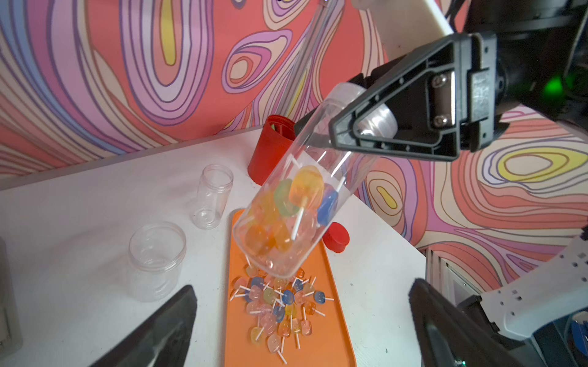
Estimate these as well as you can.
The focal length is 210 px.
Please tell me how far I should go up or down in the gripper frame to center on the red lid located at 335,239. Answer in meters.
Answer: Down 0.262 meters.
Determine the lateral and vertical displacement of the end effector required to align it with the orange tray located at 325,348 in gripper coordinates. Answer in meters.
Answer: Right 0.052 meters, then down 0.311 meters.
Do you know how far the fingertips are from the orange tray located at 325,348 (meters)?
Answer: 0.341 meters.
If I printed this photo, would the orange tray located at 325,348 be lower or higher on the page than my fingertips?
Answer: Lower.
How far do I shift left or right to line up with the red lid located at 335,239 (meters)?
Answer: Right 0.101 meters.
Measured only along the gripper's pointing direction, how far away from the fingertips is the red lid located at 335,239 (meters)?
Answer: 0.328 meters.
